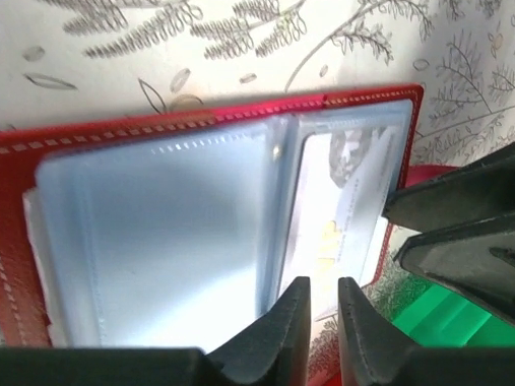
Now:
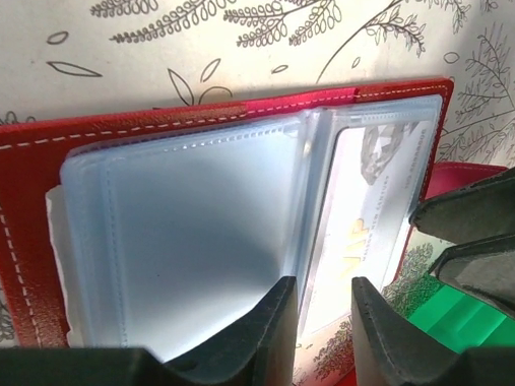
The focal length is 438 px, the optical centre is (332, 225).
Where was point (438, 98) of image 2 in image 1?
[408, 103]
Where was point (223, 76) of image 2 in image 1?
[193, 86]
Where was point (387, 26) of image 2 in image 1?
[353, 37]
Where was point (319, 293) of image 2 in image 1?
hidden
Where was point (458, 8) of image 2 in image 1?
[424, 18]
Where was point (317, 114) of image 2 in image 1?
[285, 120]
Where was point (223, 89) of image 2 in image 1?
[194, 98]
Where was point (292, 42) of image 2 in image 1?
[258, 53]
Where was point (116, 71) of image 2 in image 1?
[89, 83]
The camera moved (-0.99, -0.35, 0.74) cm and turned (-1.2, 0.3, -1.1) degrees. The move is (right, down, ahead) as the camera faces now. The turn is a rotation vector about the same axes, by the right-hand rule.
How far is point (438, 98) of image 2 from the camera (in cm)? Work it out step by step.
In image 1: (408, 103)
Lens distortion: small
Corrected for the turn = (408, 103) rotated by (1.2, -0.3, 1.1) degrees = (409, 95)
Disparity in x = 409 − 438 = -29 px
Pixels from centre = 409 − 332 = 77 px
Depth = (focal length × move right − pixels from centre × move ahead) / disparity = (438 × (-0.99) − 77 × 0.74) / (-29) = (-433.62 − 56.98) / (-29) = -490.6 / (-29) = 16.9 cm
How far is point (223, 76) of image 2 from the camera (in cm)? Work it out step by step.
In image 1: (193, 86)
Lens distortion: small
Corrected for the turn = (193, 86) rotated by (1.2, -0.3, 1.1) degrees = (192, 73)
Disparity in x = 192 − 223 = -31 px
Pixels from centre = 192 − 332 = -140 px
Depth = (focal length × move right − pixels from centre × move ahead) / disparity = (438 × (-0.99) − (-140) × 0.74) / (-31) = (-433.62 − (-103.6)) / (-31) = -330.02 / (-31) = 10.6 cm
